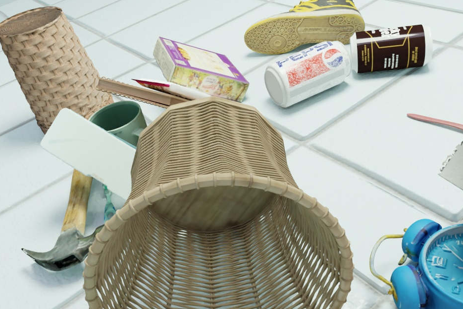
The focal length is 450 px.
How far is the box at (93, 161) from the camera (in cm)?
61.9
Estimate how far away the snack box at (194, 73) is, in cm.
84.2
